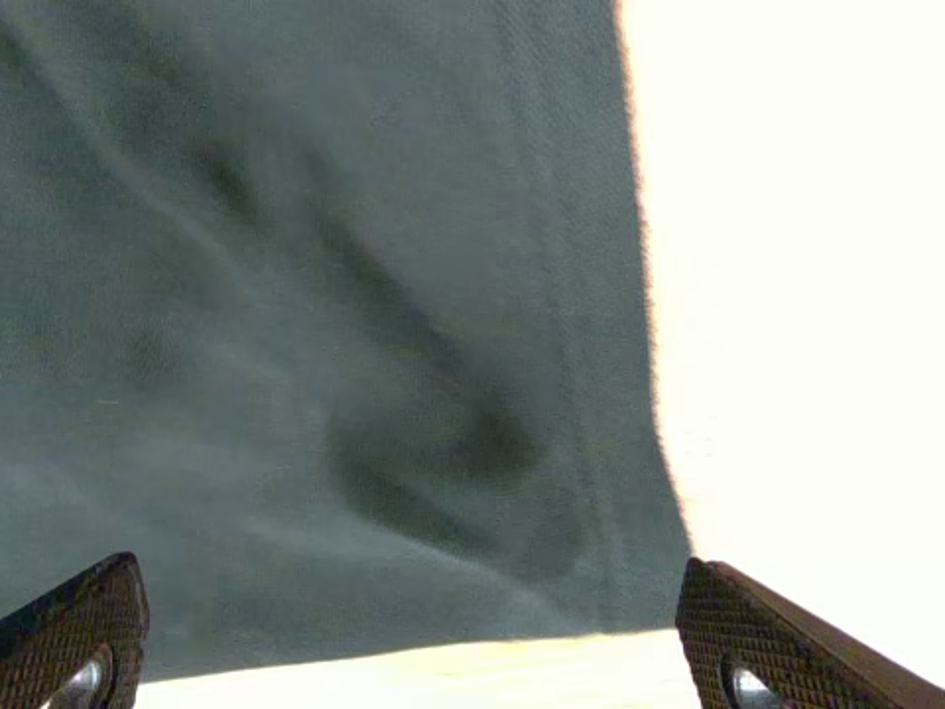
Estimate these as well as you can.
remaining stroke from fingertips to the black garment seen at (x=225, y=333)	5.1 centimeters.
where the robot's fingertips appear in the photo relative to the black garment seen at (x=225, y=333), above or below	Below.
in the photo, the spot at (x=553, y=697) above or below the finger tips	Below.
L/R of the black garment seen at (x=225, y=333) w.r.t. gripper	Left.
